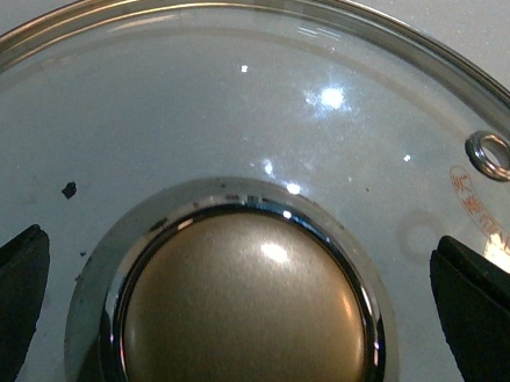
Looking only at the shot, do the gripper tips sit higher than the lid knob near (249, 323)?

Yes.

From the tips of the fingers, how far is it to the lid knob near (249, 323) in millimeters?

25 mm.

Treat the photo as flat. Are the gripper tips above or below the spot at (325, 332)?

Above.

